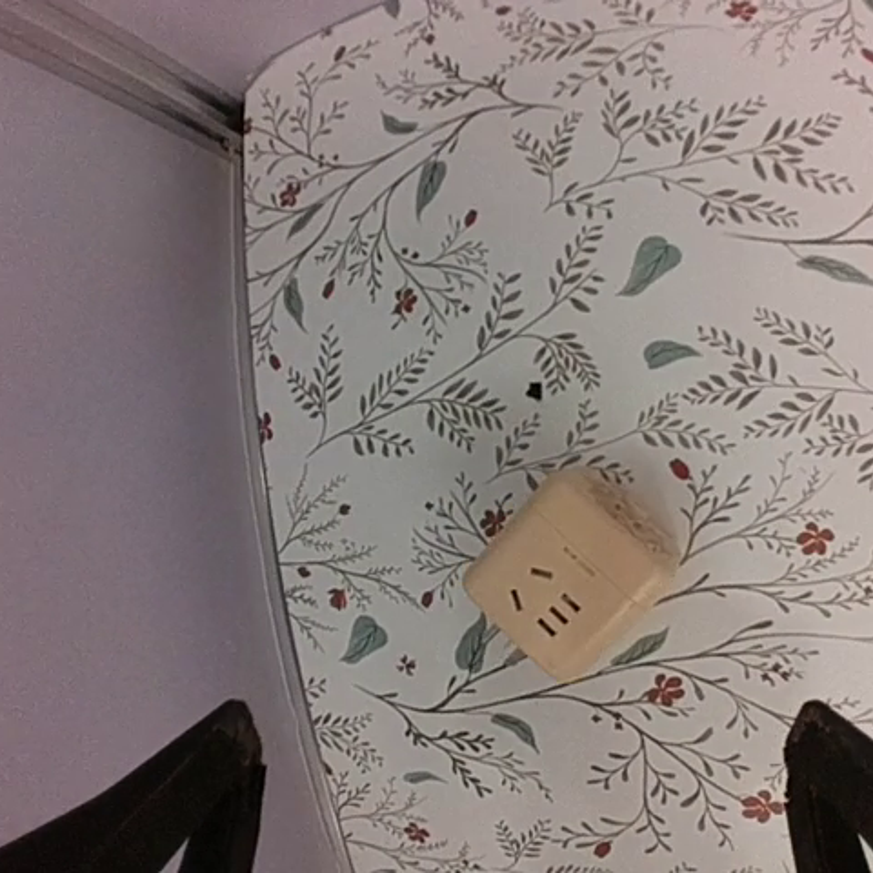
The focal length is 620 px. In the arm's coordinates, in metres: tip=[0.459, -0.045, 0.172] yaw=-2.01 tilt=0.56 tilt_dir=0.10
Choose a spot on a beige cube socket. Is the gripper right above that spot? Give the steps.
Beige cube socket: at (577, 564)
Where the gripper would land: (627, 598)
Error right in the picture ≈ -0.016 m
Error up in the picture ≈ 0.011 m
Picture right, in the arm's axes = (cos(yaw), sin(yaw)) = (cos(-2.01), sin(-2.01)) = (-0.425, -0.905)
Picture up, in the arm's axes = (-sin(yaw), cos(yaw)) = (0.905, -0.425)
Move = error right × picture right + error up × picture up = -0.016 × (-0.425, -0.905) + 0.011 × (0.905, -0.425) = (0.017, 0.010) m
Target = tip + move = (0.459, -0.045) + (0.017, 0.010) = (0.476, -0.035) m
Length of the move = √(0.017² + 0.010²) = 0.01972 m
Lined up (within 0.02 m)? 0.01972 < 0.02, so yes
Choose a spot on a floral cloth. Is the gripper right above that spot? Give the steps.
Floral cloth: at (759, 259)
Where the gripper would land: (627, 598)
Error right in the picture ≈ 0.051 m
Error up in the picture ≈ 0.130 m
Picture right, in the arm's axes = (cos(yaw), sin(yaw)) = (cos(-2.01), sin(-2.01)) = (-0.425, -0.905)
Picture up, in the arm's axes = (-sin(yaw), cos(yaw)) = (0.905, -0.425)
Move = error right × picture right + error up × picture up = 0.051 × (-0.425, -0.905) + 0.130 × (0.905, -0.425) = (0.096, -0.101) m
Target = tip + move = (0.459, -0.045) + (0.096, -0.101) = (0.555, -0.146) m
Length of the move = √(0.096² + (-0.101)²) = 0.139 m
Lined up (within 0.02 m)? 0.139 ≥ 0.02, so no
